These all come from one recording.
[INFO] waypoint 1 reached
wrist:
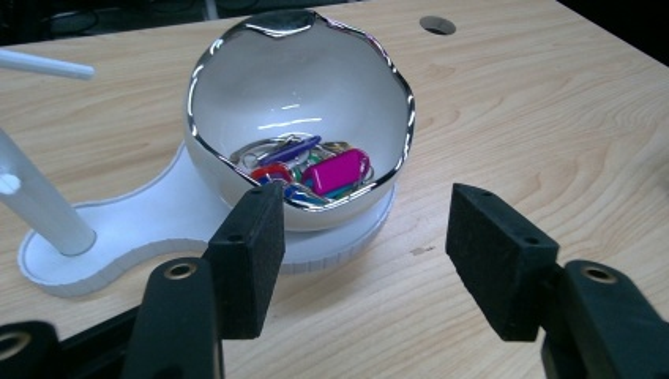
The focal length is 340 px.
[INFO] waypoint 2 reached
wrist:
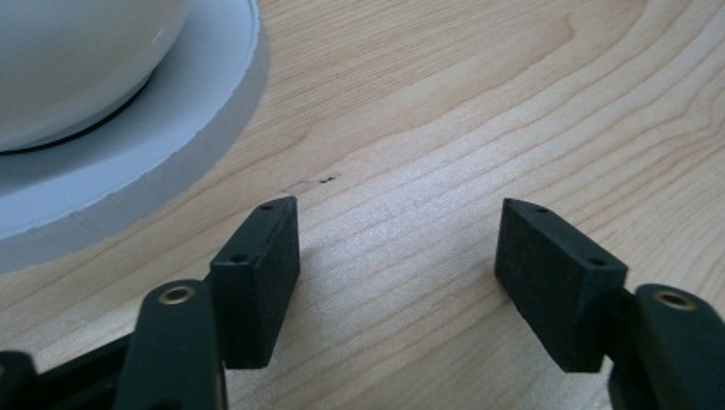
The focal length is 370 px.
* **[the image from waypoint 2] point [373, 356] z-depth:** 9.5 centimetres
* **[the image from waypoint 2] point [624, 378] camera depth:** 6.2 centimetres
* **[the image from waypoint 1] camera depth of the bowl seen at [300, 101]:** 25.0 centimetres
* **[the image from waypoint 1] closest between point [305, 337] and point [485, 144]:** point [305, 337]
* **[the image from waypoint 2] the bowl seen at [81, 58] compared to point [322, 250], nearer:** the bowl seen at [81, 58]
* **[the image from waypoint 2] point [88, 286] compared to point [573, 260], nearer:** point [573, 260]
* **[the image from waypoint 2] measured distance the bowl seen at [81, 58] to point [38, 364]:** 7.7 centimetres
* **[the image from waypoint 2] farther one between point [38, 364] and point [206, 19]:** point [206, 19]
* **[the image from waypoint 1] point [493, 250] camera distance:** 8.0 centimetres
